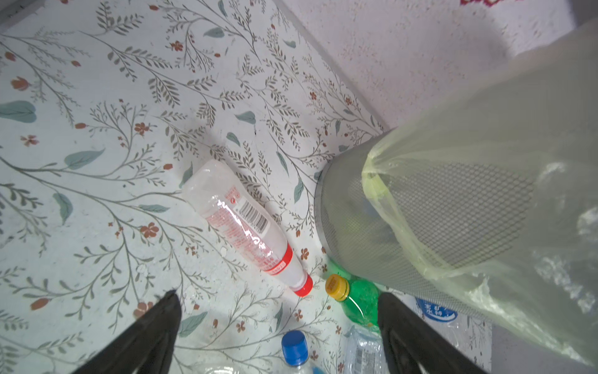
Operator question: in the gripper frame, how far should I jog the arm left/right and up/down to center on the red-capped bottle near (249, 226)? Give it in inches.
Left: 1.4 inches, down: 1.8 inches
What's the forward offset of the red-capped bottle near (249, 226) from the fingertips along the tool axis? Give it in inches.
4.5 inches
